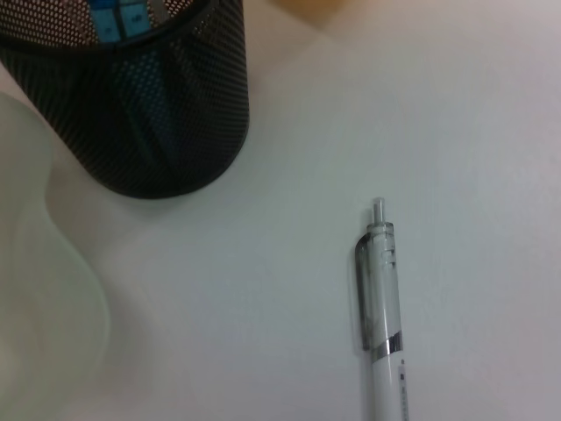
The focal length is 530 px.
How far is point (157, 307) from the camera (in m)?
0.213
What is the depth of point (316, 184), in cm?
23.1
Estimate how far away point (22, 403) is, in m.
0.191
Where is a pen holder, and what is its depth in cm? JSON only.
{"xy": [149, 107], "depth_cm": 16.5}
